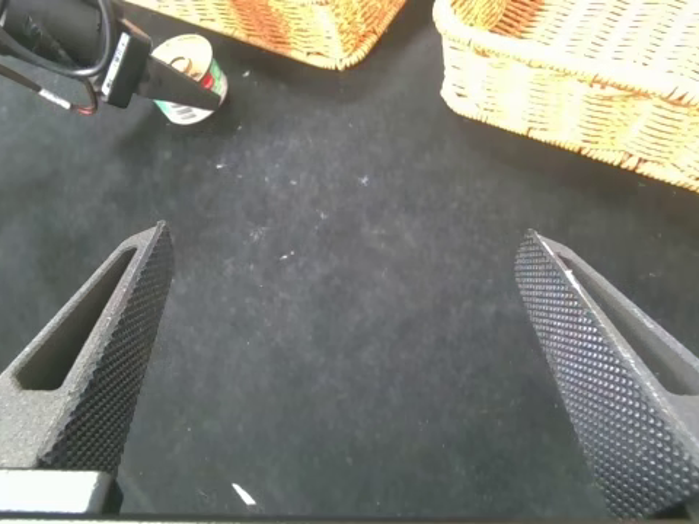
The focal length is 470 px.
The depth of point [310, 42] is 14.1 inches.
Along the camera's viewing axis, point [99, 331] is 3.5 inches out.
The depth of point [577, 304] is 4.1 inches.
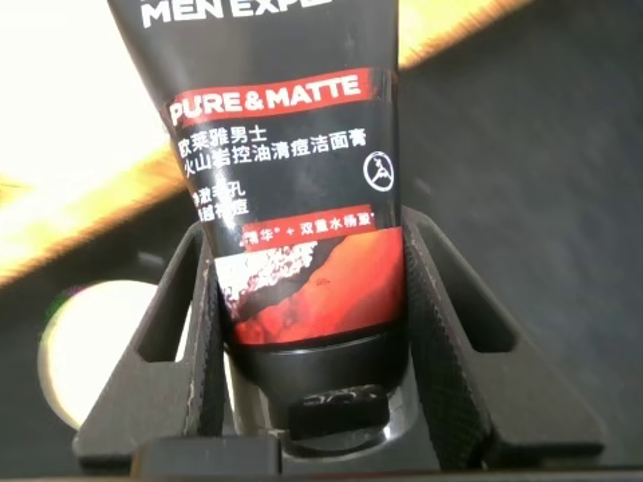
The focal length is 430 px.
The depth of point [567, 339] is 10.6 inches.
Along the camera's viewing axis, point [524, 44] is 11.7 inches out.
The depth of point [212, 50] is 3.7 inches.
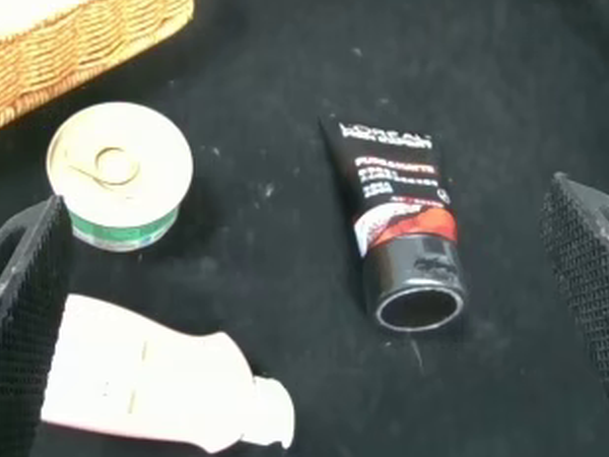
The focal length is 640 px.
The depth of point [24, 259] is 3.8 inches.
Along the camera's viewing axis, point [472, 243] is 14.4 inches out.
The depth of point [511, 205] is 15.1 inches.
